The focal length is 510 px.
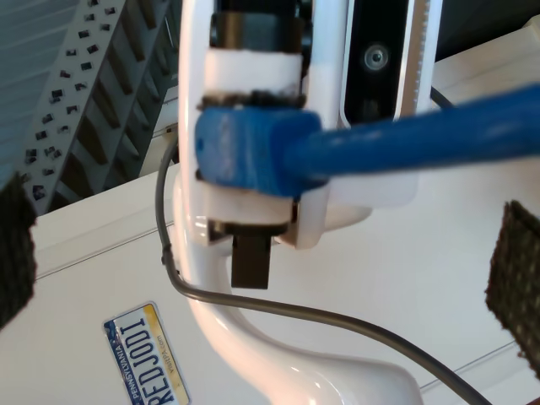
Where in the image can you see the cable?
(314,314)

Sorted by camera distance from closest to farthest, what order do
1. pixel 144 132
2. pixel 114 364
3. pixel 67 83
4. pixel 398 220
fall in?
pixel 114 364
pixel 398 220
pixel 67 83
pixel 144 132

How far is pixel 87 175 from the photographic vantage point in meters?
2.859

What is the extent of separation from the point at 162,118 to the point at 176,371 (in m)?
3.166

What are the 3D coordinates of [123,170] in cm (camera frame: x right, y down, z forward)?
(-102.1, -19.9, 345.3)

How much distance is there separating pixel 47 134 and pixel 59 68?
17.63 inches

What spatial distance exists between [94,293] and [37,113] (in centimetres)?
166.5

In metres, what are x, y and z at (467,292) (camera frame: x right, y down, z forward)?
(0.559, 0.268, 1.509)

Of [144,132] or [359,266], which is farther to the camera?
[144,132]

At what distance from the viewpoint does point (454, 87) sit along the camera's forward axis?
69.14 inches

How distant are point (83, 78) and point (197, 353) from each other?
2068 millimetres

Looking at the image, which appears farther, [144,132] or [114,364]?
[144,132]

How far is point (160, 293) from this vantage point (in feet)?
4.365

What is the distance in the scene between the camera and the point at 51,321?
1.304 meters

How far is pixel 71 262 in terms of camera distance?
1333mm

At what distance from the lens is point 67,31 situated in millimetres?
2986

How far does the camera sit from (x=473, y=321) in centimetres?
148.5

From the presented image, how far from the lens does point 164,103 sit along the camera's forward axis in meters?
4.252
